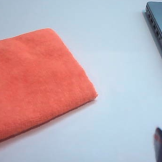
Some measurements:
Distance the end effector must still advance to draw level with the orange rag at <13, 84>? Looking down the gripper's axis, the fingertips are behind the orange rag at <13, 84> by 13.8 cm.
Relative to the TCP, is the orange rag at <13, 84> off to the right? No
